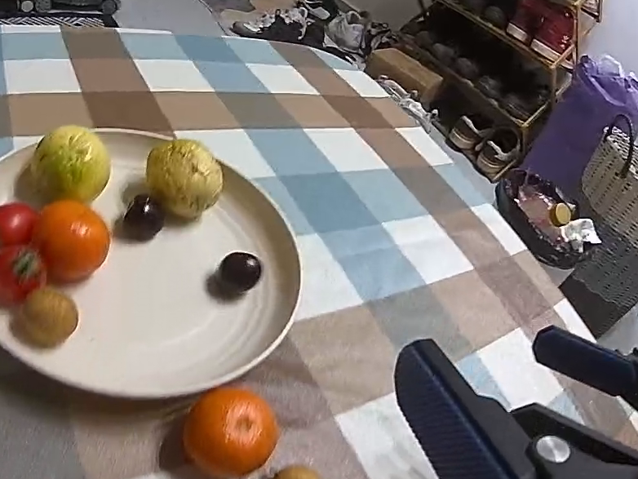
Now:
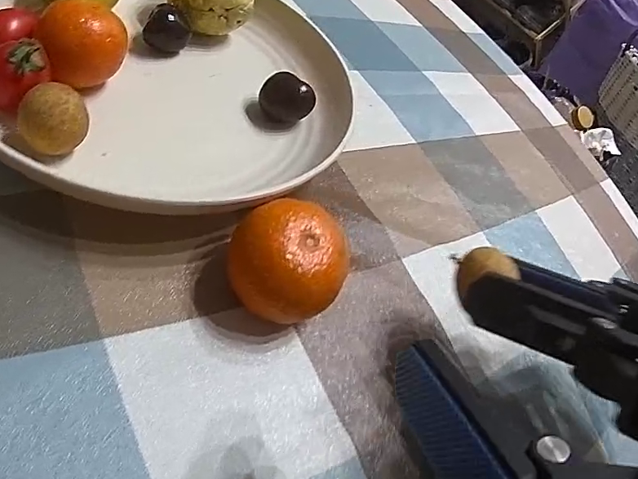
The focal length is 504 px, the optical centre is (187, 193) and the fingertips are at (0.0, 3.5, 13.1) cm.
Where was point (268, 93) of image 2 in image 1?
[228, 274]
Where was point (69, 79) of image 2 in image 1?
[62, 275]
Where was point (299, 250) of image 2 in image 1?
[235, 432]
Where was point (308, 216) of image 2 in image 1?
[246, 403]
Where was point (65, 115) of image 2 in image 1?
[58, 318]
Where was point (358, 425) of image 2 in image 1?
out of view
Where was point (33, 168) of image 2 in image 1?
[33, 362]
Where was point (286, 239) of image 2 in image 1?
[225, 424]
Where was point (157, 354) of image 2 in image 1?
out of view
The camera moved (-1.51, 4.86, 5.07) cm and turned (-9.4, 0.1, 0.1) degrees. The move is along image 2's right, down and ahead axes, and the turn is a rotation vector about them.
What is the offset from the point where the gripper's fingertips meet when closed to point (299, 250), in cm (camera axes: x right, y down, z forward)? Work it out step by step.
Same point in image 1: (235, 432)
Lens distortion: too large to triangulate
Depth ≈ 15.1 cm
Right of the camera = (x − centre x) × depth / focal length = (299 − 187) × 15.1 / 504 = 3.4 cm
Down from the camera = (y − centre y) × depth / focal length = (250 − 193) × 15.1 / 504 = 1.7 cm
From the fingertips = (right, down, depth) − fingertips = (3.4, 1.7, 15.1) − (0.0, 3.5, 13.1) = (3.4, -1.8, 2.0) cm
Would the fingertips close on that exact spot? no
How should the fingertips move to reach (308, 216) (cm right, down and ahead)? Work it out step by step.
Same point in image 1: (246, 403)
Lens distortion: too large to triangulate
Depth ≈ 15.9 cm
Right of the camera = (x − centre x) × depth / focal length = (308 − 187) × 15.9 / 504 = 3.8 cm
Down from the camera = (y − centre y) × depth / focal length = (216 − 193) × 15.9 / 504 = 0.7 cm
From the fingertips = (right, down, depth) − fingertips = (3.8, 0.7, 15.9) − (0.0, 3.5, 13.1) = (3.8, -2.8, 2.8) cm
Would the fingertips close on that exact spot? no
